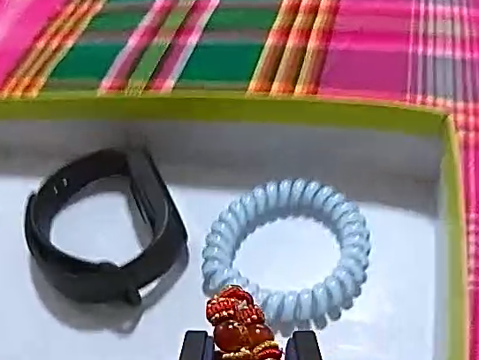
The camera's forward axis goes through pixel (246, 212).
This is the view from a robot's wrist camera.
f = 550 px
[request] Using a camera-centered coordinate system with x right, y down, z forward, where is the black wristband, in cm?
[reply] [-5.2, 2.1, 16.6]
